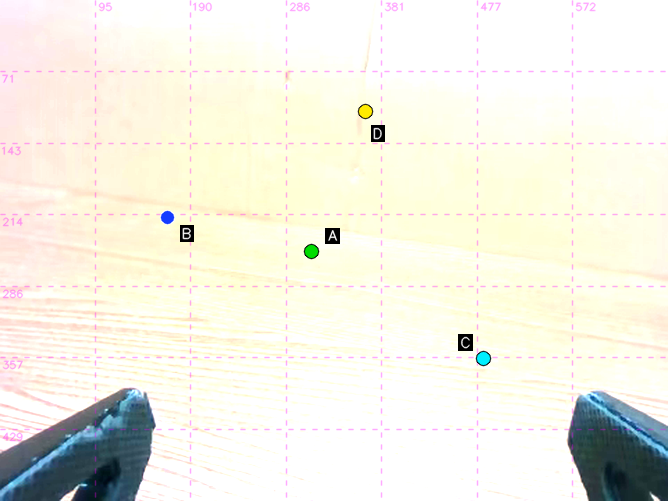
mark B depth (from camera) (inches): 25.8
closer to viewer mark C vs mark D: mark C
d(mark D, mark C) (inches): 13.4
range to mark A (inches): 23.1
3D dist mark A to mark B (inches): 8.8
